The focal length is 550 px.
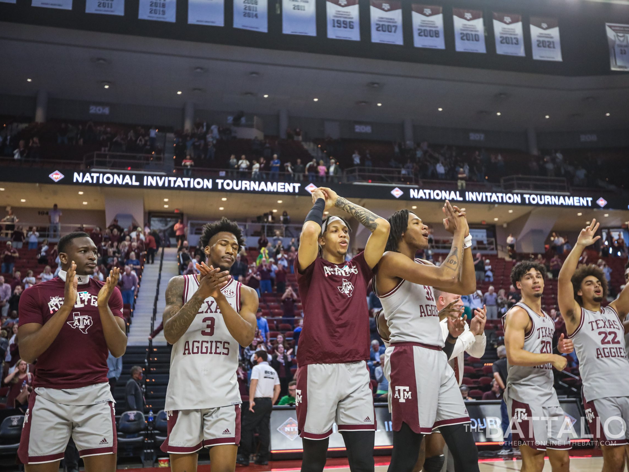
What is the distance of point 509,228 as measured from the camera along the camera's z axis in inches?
1151

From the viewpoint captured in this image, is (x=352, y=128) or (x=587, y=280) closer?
(x=587, y=280)

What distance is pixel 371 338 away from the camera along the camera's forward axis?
13.7m

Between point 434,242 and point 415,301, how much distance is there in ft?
74.2

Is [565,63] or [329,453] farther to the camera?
[565,63]

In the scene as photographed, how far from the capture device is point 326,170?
2582cm

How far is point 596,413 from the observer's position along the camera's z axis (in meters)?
4.82

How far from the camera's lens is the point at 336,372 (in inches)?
143

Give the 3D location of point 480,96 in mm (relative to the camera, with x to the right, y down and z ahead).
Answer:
(8507, -7167, 28172)

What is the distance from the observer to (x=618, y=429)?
4.68 m

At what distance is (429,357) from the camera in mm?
3763

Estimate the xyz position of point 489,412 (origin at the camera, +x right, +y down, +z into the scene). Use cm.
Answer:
(302, 305, 950)

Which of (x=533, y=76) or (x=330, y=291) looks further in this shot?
(x=533, y=76)

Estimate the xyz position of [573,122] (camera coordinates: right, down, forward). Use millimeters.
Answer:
(14888, -6519, 31479)

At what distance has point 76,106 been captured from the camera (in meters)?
28.5

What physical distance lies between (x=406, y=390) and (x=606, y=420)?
2230 millimetres

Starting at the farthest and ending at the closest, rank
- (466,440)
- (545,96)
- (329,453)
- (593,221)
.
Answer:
(545,96)
(329,453)
(593,221)
(466,440)

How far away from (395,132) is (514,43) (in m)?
8.02

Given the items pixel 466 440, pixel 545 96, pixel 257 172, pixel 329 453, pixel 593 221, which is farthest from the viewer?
pixel 545 96

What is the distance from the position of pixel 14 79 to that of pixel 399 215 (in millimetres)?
27297

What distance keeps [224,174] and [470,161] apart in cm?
1392

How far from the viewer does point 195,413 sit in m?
3.72

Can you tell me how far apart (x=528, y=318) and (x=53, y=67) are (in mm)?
25733
